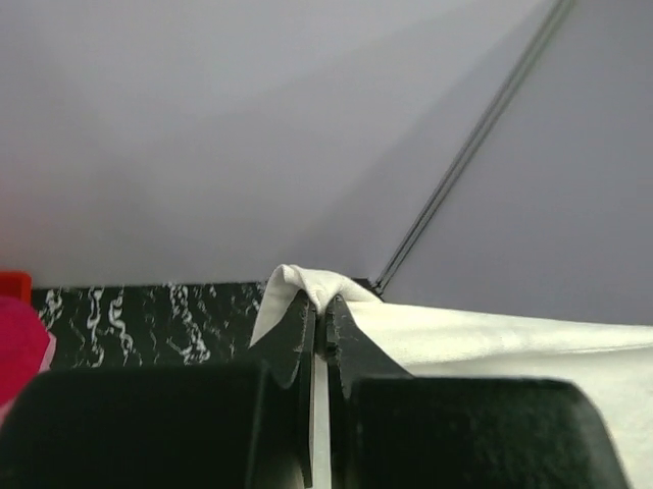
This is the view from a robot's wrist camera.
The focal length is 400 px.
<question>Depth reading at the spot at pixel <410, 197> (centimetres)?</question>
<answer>106.9 cm</answer>
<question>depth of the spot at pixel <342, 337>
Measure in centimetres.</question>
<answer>9.5 cm</answer>
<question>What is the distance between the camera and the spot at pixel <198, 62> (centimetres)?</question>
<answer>60.7 cm</answer>
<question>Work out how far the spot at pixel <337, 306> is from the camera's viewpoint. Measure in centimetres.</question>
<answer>12.2 cm</answer>
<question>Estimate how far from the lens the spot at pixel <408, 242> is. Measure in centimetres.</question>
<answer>118.9 cm</answer>
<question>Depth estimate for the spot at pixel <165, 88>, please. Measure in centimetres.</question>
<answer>61.2 cm</answer>
